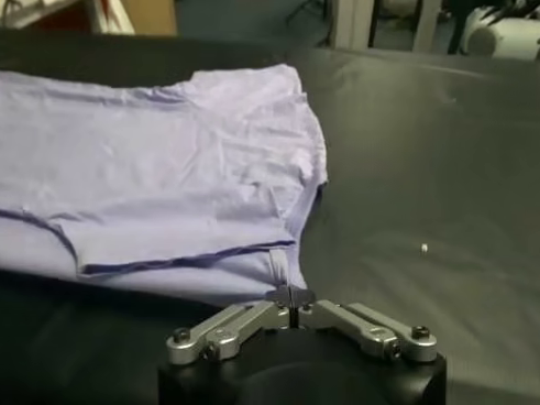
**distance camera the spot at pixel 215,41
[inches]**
Its depth is about 25.3 in.

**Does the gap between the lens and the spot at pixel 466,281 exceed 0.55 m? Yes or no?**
No.

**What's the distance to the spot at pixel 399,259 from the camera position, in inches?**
It's about 11.8 in away.

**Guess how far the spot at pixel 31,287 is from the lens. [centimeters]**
Approximately 28.5 cm.

